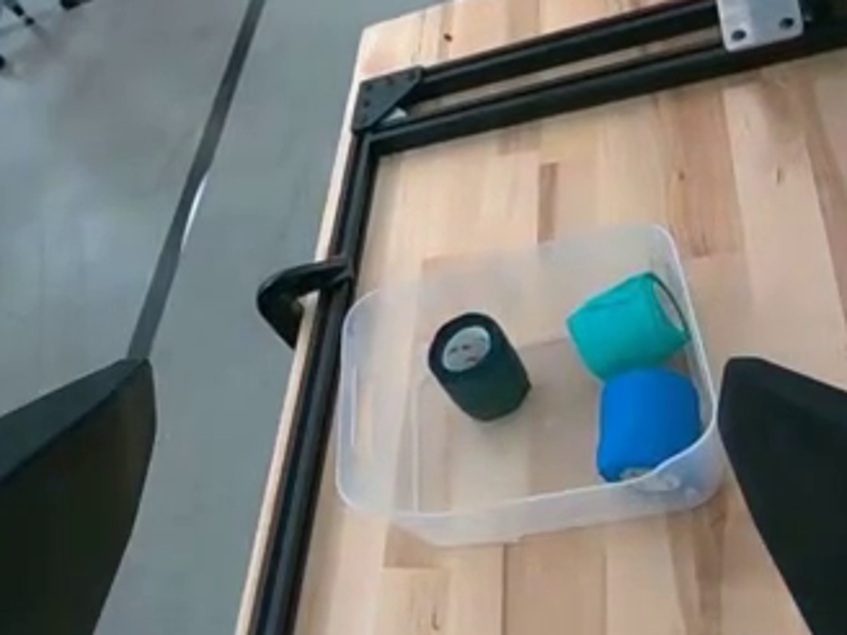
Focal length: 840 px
Prompt: With the gripper fingers opening to 0.8 in, is the dark green roll at (476, 365) too wide to fit between them? Yes or no?
Response: yes

Prompt: Which side is the blue roll at (649, 398) on compared to the dark green roll at (476, 365) in the image, right or left?
Response: right

Prompt: The teal-green bandage roll at (626, 326) is the destination. Which way should the dark green roll at (476, 365) be pushed: left or right?
Response: right

